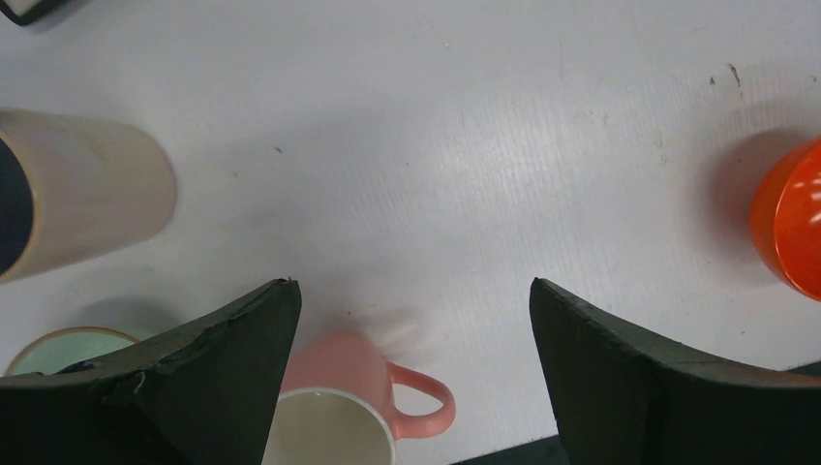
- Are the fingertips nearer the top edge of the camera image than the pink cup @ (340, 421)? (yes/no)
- yes
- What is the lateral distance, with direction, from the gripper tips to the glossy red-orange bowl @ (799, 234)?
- right 26 centimetres
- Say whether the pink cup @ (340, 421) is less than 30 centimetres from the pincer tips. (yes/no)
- yes
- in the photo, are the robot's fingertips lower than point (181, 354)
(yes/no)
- no
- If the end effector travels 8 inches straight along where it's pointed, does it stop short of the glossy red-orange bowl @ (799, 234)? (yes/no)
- no
